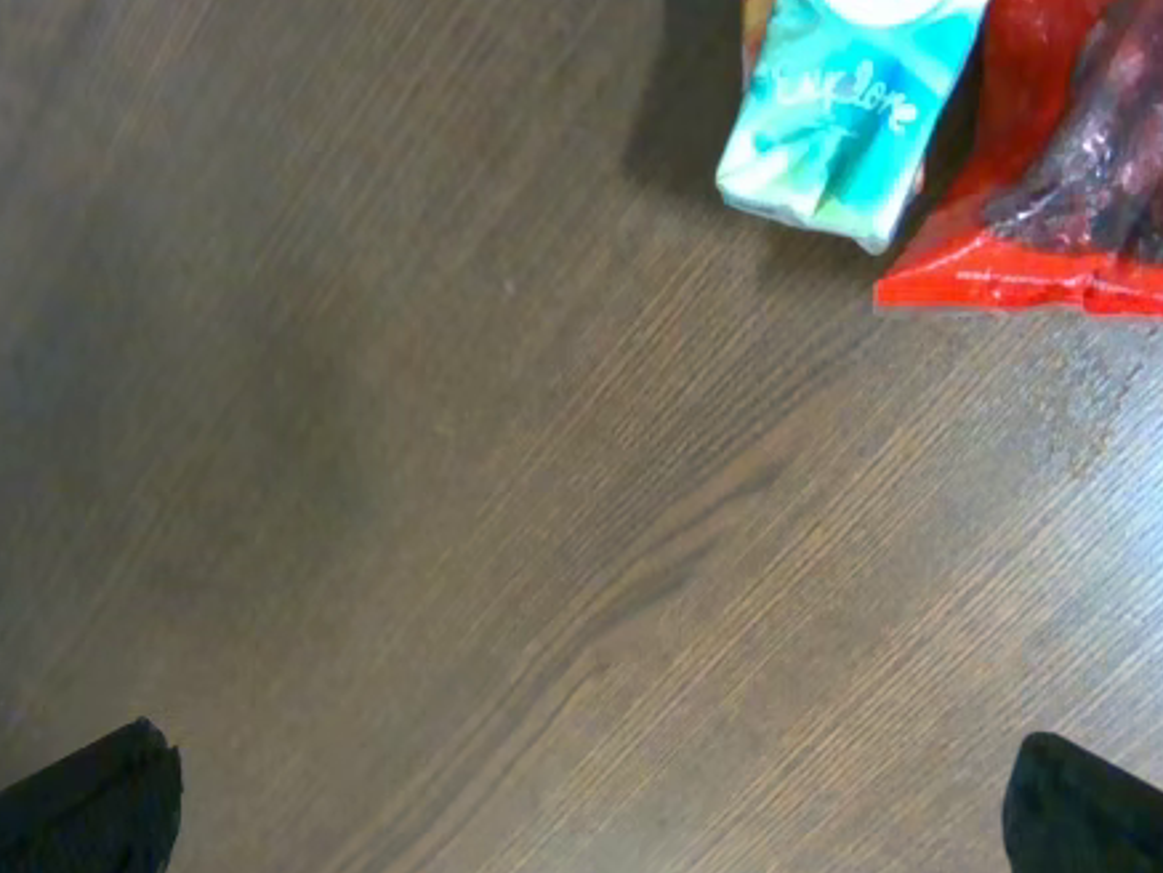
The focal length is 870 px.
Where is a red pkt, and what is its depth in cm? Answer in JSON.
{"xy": [1116, 179], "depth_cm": 22.0}
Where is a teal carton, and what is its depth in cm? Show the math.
Position in the image: (847, 89)
Edge pixels: (756, 60), (938, 120)
Apparent size = √((938 − 756)² + (120 − 60)²) = 192 px
Real size ≈ 5.2 cm
Distance from the camera = focal length × real size ÷ apparent size = 870 × 5.2 ÷ 192 = 23.6 cm
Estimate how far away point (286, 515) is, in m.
0.343
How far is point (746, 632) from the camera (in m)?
0.307
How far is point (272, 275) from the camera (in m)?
0.334
